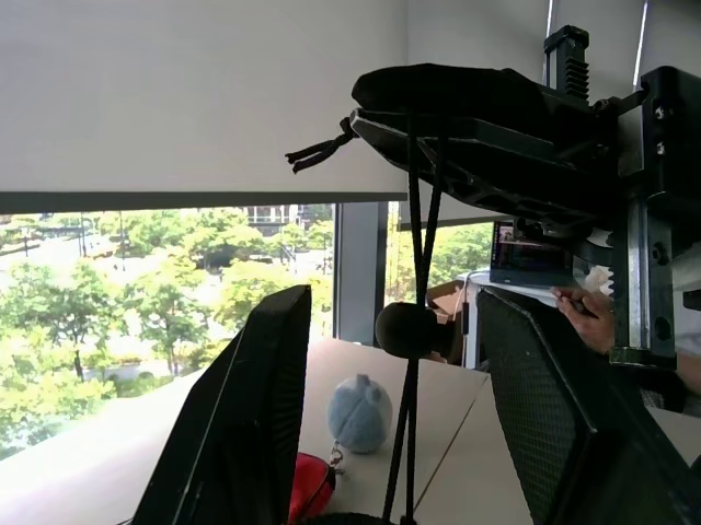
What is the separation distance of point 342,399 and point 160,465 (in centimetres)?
39.6

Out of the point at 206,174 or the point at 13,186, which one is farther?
the point at 206,174

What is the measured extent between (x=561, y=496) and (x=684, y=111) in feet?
0.385

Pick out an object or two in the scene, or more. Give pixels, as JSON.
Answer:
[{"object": "thin drawstring cords", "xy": [411, 397]}]

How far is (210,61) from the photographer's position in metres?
0.549

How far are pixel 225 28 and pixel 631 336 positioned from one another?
601 mm

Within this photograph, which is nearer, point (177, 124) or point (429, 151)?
point (429, 151)

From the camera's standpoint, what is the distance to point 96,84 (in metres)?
0.438

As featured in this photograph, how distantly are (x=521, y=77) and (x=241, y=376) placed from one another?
0.113 meters

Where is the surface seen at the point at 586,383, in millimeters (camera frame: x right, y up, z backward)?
(34, -17, -63)

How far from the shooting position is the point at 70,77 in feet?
1.368

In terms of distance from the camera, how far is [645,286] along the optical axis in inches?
4.95

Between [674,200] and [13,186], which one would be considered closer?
[674,200]

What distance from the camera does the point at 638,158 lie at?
0.418 feet

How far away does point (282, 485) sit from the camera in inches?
2.76

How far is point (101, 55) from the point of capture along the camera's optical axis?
1.440ft

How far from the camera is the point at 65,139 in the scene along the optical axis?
0.417 metres

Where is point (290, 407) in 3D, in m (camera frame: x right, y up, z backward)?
(-0.011, -0.026, -0.077)
